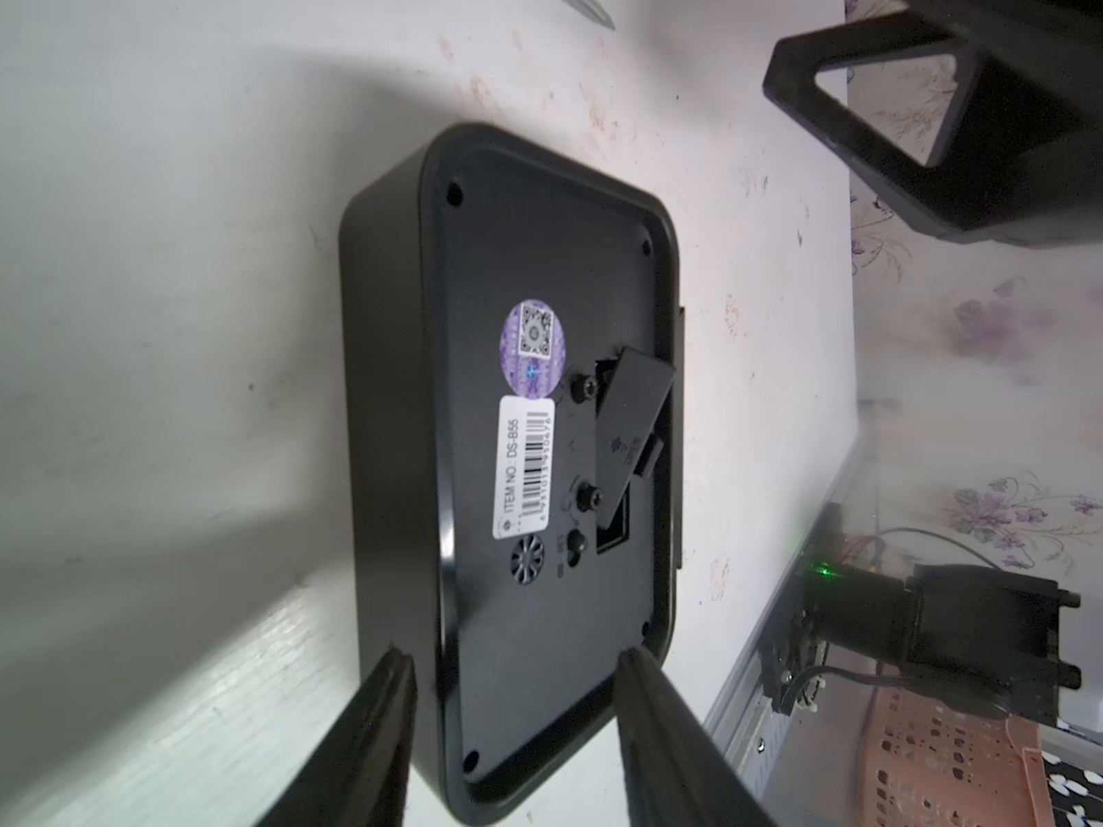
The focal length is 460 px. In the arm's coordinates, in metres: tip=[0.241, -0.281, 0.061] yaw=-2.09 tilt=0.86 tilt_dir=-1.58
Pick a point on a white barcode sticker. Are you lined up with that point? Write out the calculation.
White barcode sticker: at (525, 429)
Going straight down, the gripper lands at: (483, 646)
Offset right in the picture ≈ 0.014 m
Offset up in the picture ≈ 0.045 m
Picture right, in the arm's axes = (cos(yaw), sin(yaw)) = (cos(-2.09), sin(-2.09)) = (-0.496, -0.868)
Picture up, in the arm's axes = (-sin(yaw), cos(yaw)) = (0.868, -0.496)
Move = offset right · picture right + offset up · picture up = 0.014 · (-0.496, -0.868) + 0.045 · (0.868, -0.496) = (0.032, -0.034) m
New position = tip + move = (0.241, -0.281) + (0.032, -0.034) = (0.273, -0.315) m
Distance to move = √(0.032² + (-0.034)²) = 0.047 m
Lined up (within 0.02 m)? 0.047 ≥ 0.02, so no
